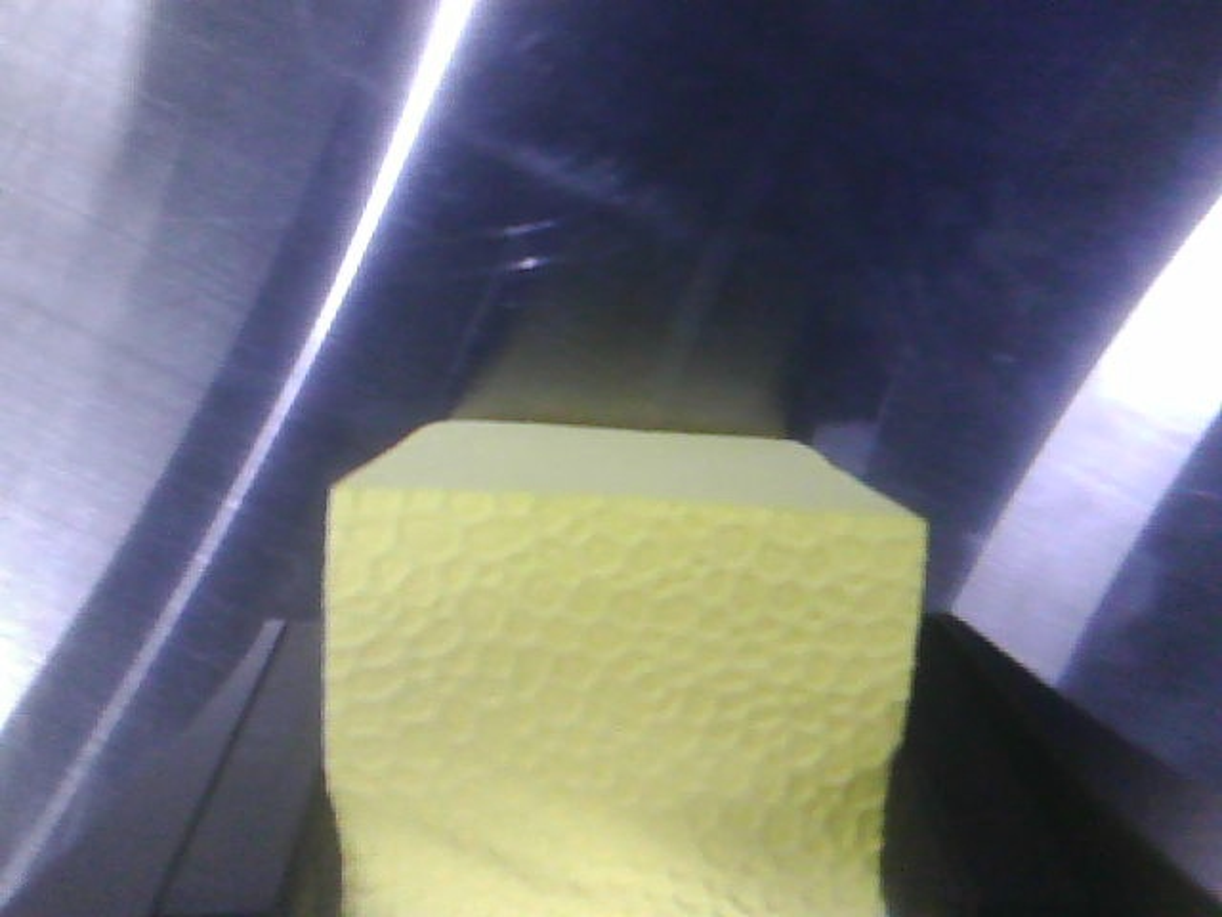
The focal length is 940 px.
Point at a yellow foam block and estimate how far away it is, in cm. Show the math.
Location: (621, 650)
Edges: (325, 669), (909, 669)
Span in pixels = 909 - 325 = 584 px
Actual span ≈ 5.1 cm
Distance from the camera = focal length · actual span / span in pixels = 940 · 5.1 / 584 = 8.2 cm
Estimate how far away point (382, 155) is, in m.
0.153
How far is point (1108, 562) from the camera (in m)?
0.161
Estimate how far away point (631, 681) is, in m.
0.083
